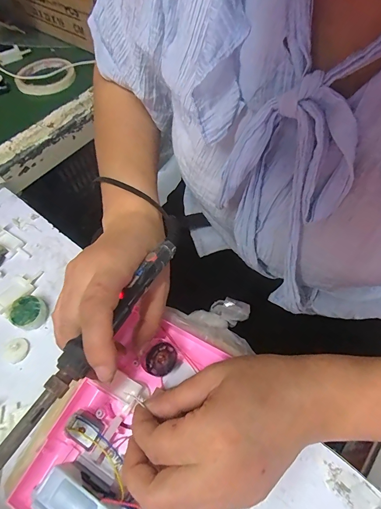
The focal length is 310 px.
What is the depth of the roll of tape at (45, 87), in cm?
54.6
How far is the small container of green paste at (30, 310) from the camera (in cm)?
31.7
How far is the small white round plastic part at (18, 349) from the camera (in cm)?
30.4
